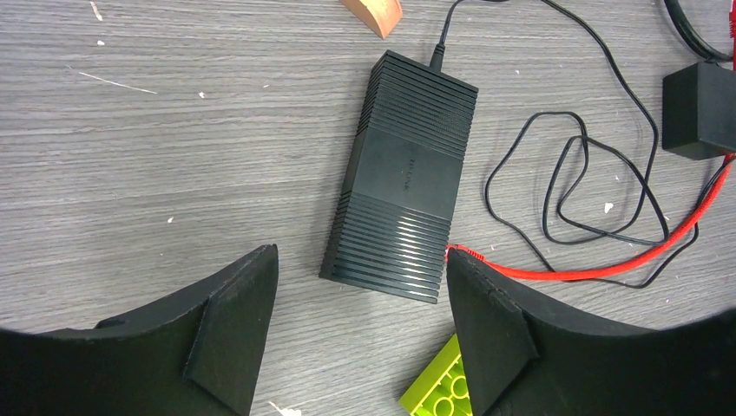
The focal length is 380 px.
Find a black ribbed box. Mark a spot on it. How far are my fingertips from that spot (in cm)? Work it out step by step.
Where the fingertips would meet: pixel (361, 255), depth: about 14.9 cm
Black ribbed box: pixel (384, 256), depth: about 21.0 cm
Forward = object depth - fingertip depth = 21.0 - 14.9 = 6.1 cm
Right of the fingertips: about 1.2 cm
Down from the fingertips: about 0.8 cm
Total distance = sqrt(forward^2 + right^2 + down^2) = sqrt(6.1^2 + 1.2^2 + 0.8^2) = 6.3 cm
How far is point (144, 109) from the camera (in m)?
0.201
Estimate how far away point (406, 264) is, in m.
0.213
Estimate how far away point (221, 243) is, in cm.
20.7
